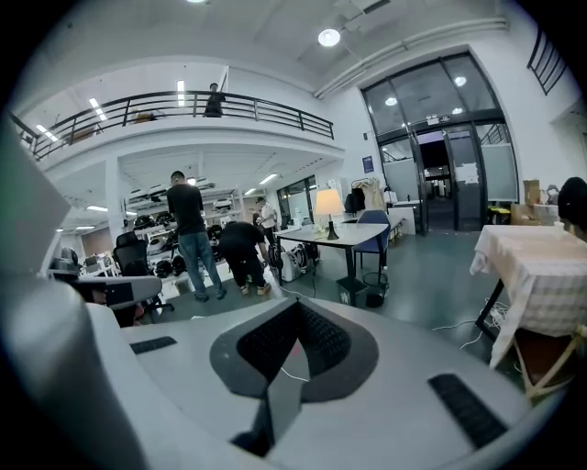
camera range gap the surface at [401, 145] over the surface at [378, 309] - 1.68 m
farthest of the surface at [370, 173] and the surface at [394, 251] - the surface at [370, 173]
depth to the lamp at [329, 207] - 0.91 m
